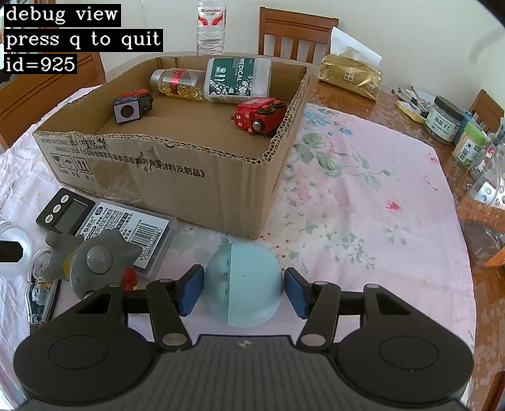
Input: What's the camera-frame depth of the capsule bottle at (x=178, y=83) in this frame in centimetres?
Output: 27.6 cm
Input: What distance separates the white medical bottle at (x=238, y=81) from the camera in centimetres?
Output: 26.0 cm
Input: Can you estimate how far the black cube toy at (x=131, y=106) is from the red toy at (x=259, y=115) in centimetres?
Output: 16.1 cm
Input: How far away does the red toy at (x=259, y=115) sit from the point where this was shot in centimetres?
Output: 21.4 cm
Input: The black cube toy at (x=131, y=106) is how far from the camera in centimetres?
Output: 24.4 cm
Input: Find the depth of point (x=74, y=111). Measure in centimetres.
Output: 20.3 cm
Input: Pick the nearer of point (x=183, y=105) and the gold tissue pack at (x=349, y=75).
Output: point (x=183, y=105)
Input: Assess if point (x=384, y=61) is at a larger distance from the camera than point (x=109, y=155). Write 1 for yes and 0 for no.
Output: 1
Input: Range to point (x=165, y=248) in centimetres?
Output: 17.2 cm
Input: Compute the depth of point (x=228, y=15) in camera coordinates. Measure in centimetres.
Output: 89.0 cm
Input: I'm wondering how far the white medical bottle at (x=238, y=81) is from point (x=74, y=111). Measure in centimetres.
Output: 20.8 cm
